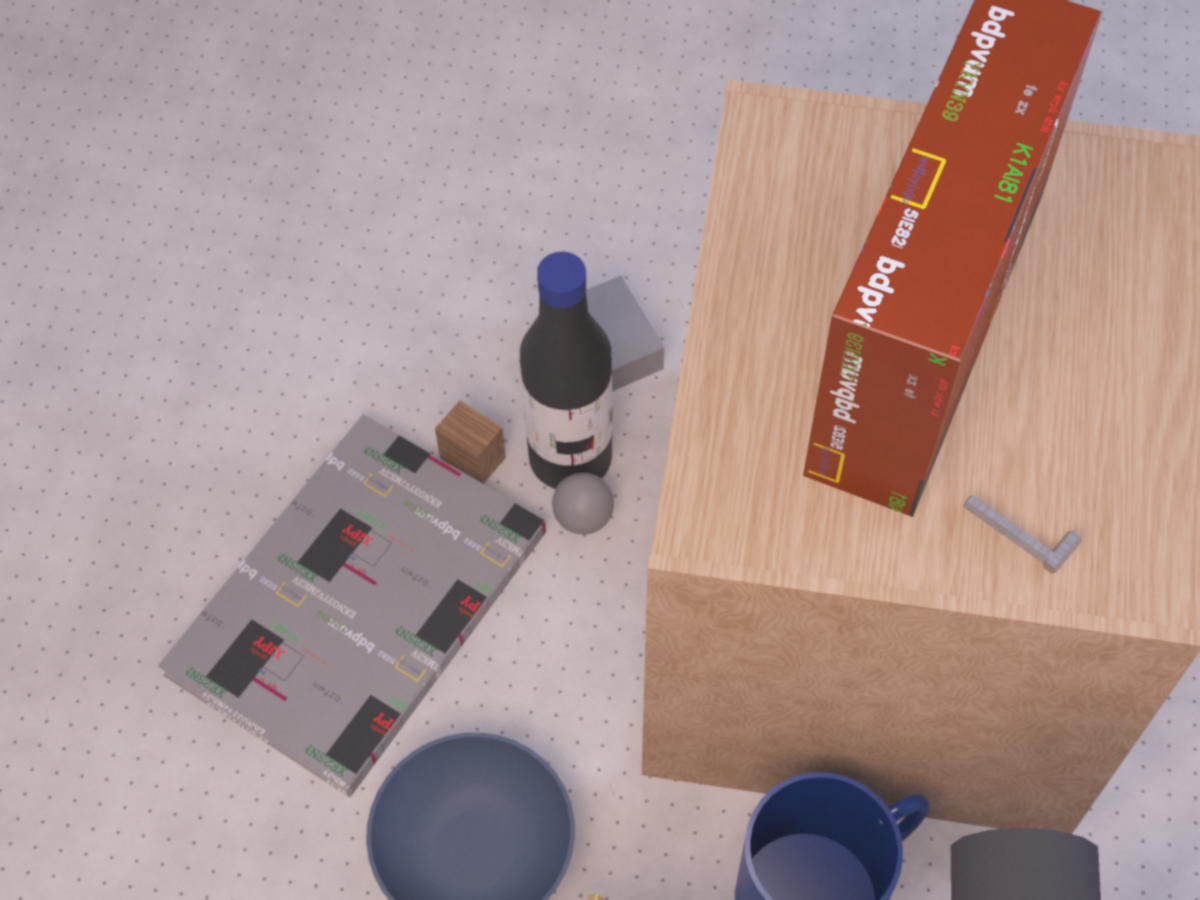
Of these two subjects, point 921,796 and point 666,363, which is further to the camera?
point 666,363

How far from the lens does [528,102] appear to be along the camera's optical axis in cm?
149.4

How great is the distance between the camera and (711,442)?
0.983 meters

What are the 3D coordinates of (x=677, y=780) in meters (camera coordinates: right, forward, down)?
(0.050, 1.225, 0.215)

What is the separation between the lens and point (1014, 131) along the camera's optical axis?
34.88 inches

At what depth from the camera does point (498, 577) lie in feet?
4.189

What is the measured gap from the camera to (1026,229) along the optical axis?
3.306ft

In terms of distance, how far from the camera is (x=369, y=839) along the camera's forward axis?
3.821ft

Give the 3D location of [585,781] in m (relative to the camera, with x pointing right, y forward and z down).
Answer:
(-0.009, 1.226, 0.215)

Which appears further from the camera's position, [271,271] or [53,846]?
[271,271]

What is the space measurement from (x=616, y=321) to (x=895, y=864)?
1.494ft

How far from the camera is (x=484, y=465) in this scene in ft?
4.305

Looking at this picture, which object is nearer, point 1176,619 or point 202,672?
point 1176,619

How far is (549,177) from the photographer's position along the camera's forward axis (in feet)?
4.786

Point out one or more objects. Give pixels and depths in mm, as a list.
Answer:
- mug [825, 841]: 1201 mm
- book [354, 603]: 1269 mm

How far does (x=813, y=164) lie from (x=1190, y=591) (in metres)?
0.317

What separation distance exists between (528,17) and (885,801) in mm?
709

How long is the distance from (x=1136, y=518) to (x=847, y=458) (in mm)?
155
